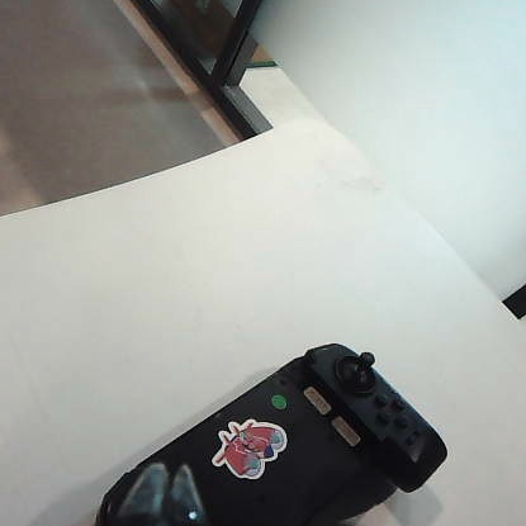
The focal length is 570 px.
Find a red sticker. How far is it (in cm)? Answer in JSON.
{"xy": [247, 445], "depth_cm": 33.6}
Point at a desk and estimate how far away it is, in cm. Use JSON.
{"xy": [61, 336], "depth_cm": 37.1}
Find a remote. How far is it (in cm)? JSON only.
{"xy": [314, 464], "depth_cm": 34.4}
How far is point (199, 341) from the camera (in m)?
0.409
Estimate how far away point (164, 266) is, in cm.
43.7
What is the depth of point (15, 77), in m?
1.594
